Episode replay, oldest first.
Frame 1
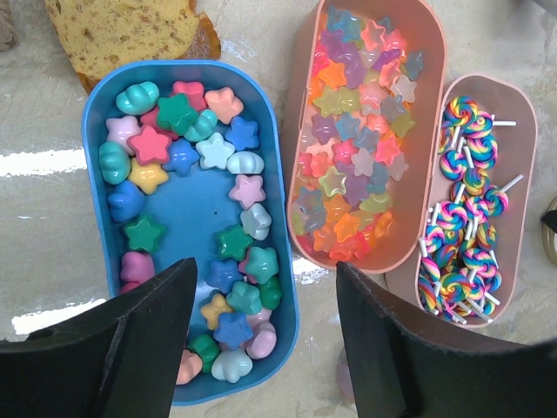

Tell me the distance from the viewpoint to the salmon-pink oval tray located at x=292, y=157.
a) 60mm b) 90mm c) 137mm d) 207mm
d
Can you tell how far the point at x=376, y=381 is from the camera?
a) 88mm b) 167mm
a
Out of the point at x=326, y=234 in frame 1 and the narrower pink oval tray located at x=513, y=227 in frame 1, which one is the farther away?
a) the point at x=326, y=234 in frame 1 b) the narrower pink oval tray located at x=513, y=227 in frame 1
b
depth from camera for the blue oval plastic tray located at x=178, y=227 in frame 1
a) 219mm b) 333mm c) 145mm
a
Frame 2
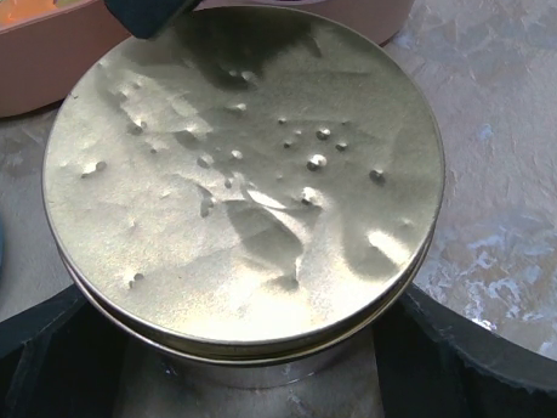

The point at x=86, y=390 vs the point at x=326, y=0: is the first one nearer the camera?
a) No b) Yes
b
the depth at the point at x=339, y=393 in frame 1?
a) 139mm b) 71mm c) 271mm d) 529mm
c
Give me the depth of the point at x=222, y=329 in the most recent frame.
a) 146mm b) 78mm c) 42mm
b
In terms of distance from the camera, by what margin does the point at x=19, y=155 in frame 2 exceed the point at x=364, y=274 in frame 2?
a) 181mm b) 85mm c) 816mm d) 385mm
b
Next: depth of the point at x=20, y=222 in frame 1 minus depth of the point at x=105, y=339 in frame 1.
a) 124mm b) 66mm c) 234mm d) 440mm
a
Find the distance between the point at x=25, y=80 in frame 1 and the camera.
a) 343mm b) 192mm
b
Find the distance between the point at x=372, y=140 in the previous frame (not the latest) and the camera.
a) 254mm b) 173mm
a
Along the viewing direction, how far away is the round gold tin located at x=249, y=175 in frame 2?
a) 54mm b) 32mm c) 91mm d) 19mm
c
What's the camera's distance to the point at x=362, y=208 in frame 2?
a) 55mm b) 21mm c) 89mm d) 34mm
c
